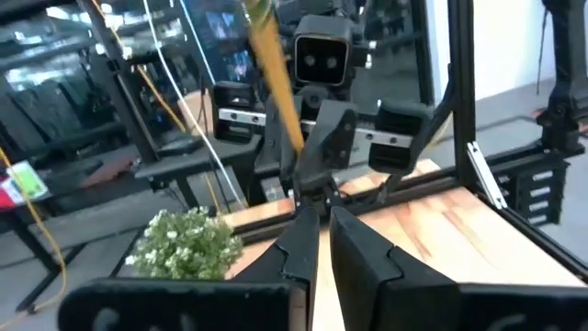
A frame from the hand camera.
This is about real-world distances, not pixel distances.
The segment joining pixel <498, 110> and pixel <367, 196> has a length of 2.70m.
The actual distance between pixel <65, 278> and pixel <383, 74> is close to 3.63m.
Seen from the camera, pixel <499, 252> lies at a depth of 0.53m.
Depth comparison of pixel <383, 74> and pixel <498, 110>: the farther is pixel <383, 74>.
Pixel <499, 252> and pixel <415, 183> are 0.26m apart.
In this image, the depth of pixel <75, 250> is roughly 2.74m.
